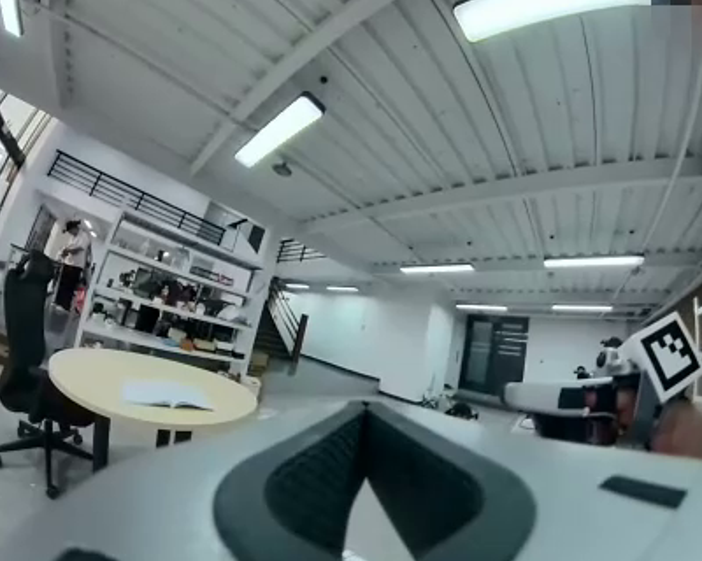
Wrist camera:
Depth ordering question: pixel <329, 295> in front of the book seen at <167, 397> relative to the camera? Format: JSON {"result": false}
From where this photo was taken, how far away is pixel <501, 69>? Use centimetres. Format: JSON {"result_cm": 124.3}
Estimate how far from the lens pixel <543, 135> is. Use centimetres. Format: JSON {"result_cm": 160.1}
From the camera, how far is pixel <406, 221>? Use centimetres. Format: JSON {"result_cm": 358.2}
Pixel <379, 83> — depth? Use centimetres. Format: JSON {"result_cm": 160.9}
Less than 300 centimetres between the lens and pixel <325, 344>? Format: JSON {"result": false}
